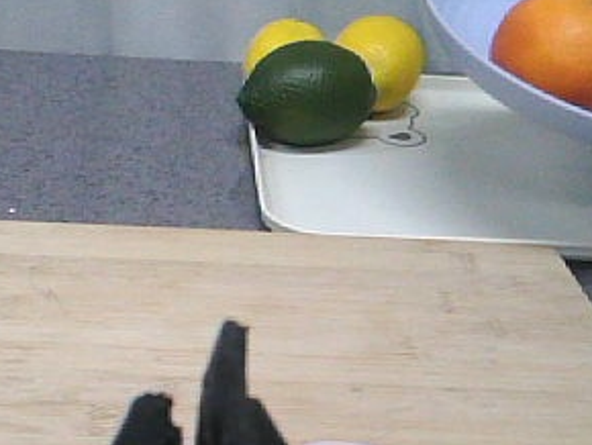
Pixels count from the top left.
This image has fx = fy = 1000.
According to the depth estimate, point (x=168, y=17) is 79.1 cm from the camera.
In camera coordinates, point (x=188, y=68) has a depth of 79.0 cm.
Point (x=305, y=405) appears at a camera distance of 39.4 cm.
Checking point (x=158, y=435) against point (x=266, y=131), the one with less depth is point (x=158, y=435).
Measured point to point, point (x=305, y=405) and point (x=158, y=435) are 28.9 cm apart.
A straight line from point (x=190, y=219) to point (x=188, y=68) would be 26.1 cm long.
